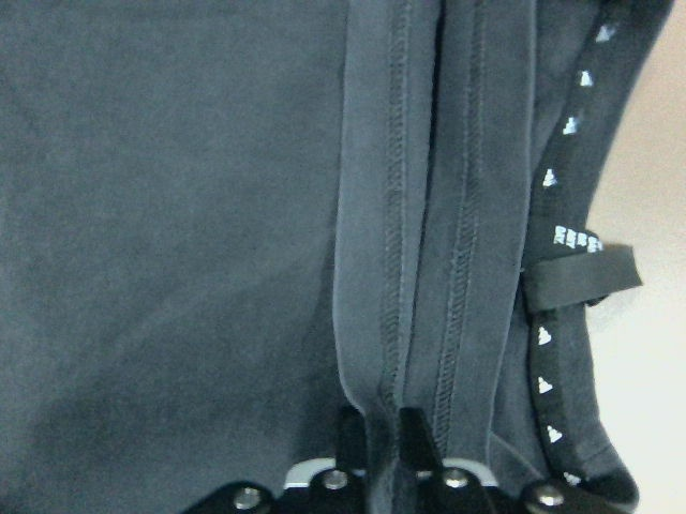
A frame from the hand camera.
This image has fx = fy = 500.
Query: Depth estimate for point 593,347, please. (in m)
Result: 0.181
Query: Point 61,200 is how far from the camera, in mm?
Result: 151
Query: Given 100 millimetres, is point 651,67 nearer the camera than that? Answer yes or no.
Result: no
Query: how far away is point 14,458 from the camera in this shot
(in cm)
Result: 14.5
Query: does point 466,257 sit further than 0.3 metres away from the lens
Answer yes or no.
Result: no
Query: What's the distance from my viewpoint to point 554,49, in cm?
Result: 18.5
